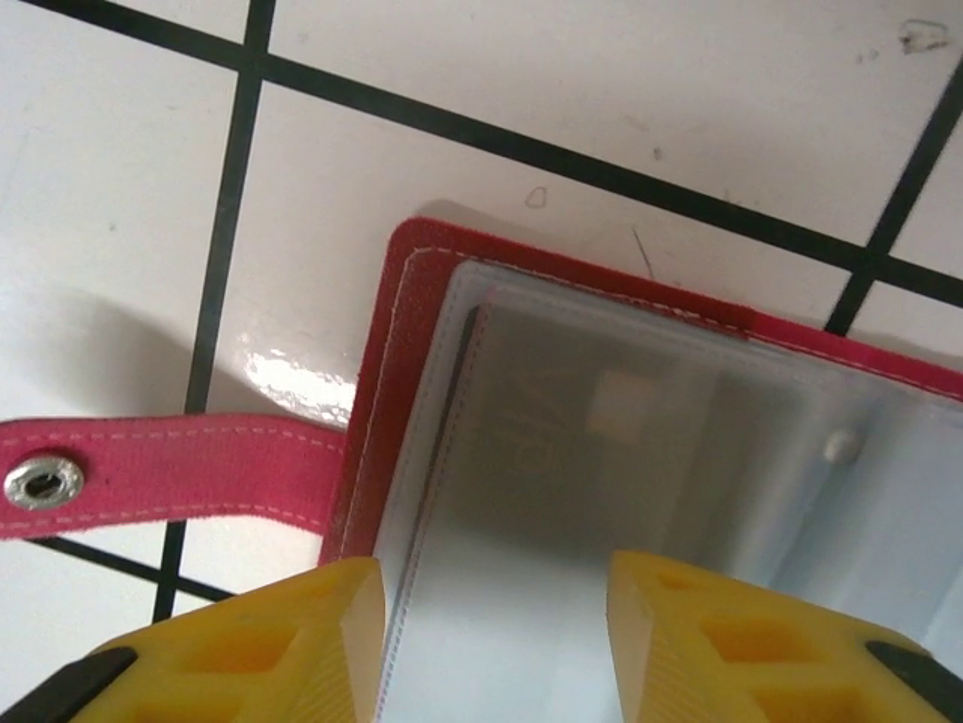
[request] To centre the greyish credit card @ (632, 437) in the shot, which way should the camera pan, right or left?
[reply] right
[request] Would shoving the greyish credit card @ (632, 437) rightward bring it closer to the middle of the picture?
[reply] no
